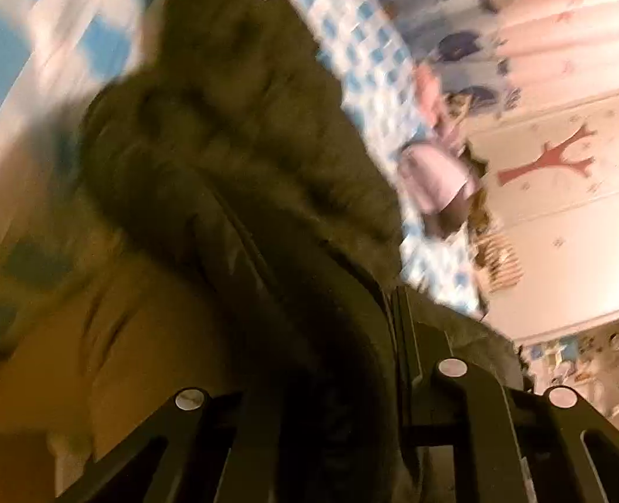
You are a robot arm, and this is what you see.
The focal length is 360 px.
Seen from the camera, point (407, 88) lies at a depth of 1.164 m.
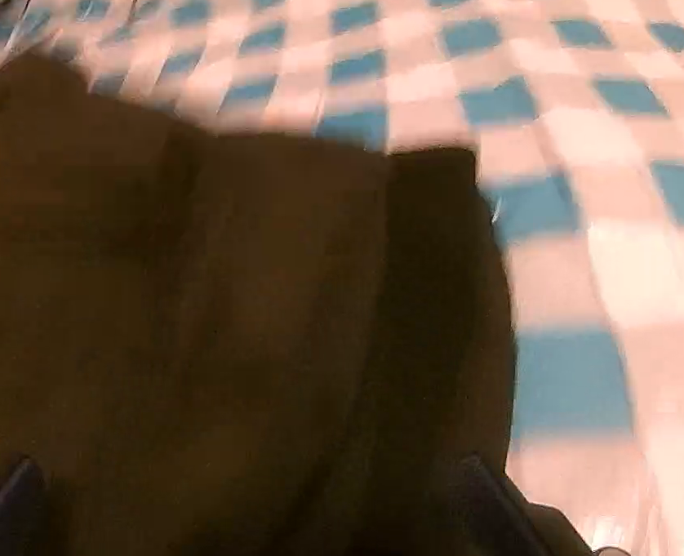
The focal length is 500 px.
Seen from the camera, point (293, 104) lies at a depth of 0.412 m.
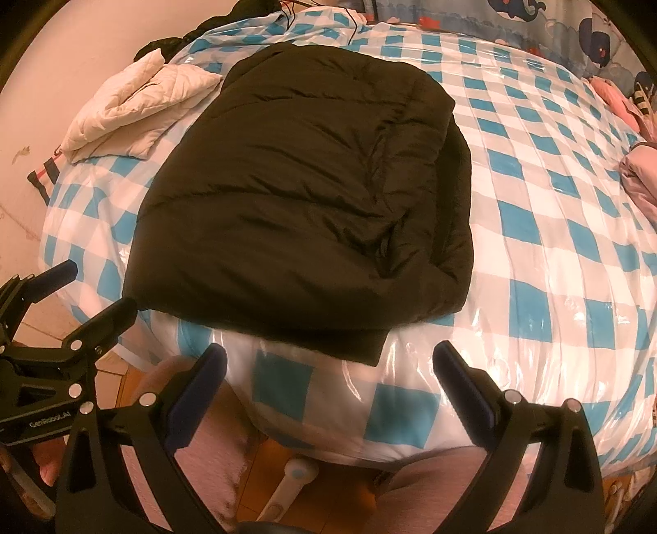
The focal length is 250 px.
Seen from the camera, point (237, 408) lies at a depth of 0.220 m.
